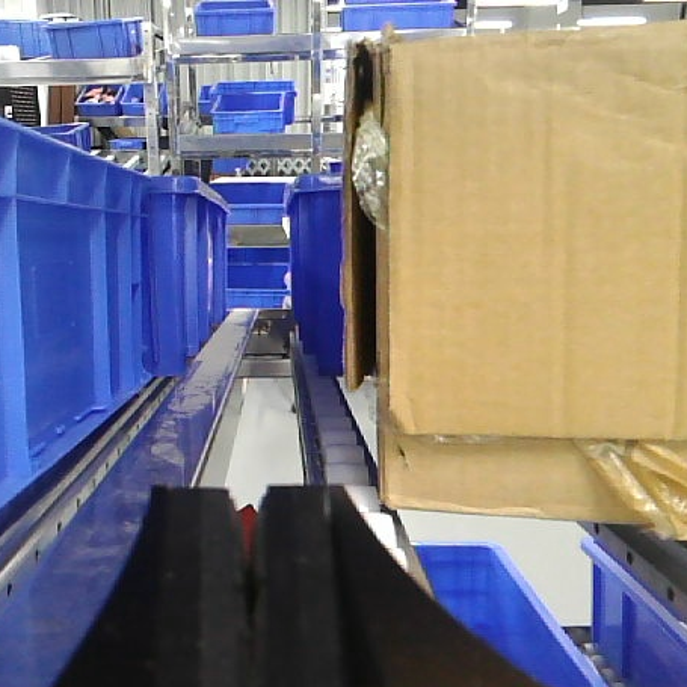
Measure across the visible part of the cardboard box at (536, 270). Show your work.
Physical size ≈ 18.7 cm
Edges: (536, 33), (536, 515)
Apparent size = 515 − 33 = 482 px
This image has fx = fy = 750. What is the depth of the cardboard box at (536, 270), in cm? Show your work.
Distance from the camera = focal length × physical size ÷ apparent size = 750 × 18.7 ÷ 482 = 29.1 cm
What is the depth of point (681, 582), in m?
0.32
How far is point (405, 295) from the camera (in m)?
0.30
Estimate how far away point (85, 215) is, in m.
0.42
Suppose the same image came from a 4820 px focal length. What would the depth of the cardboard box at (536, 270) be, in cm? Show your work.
Distance from the camera = focal length × physical size ÷ apparent size = 4820 × 18.7 ÷ 482 = 187.0 cm
